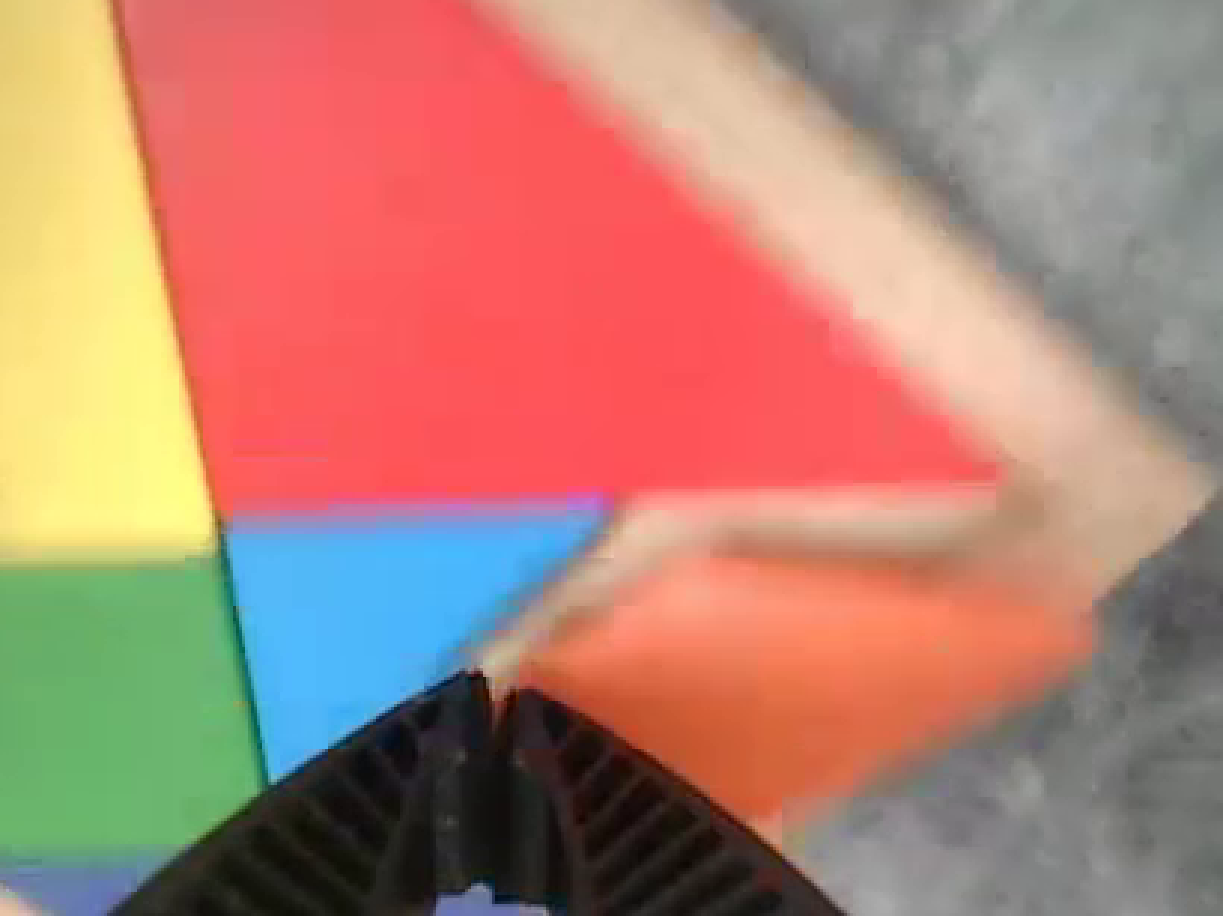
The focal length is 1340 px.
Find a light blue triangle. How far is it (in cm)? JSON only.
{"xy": [359, 607], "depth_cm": 13.0}
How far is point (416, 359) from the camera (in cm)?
11.9
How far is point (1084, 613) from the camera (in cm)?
13.0
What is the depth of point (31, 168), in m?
0.112
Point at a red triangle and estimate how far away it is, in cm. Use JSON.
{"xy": [442, 293], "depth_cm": 11.6}
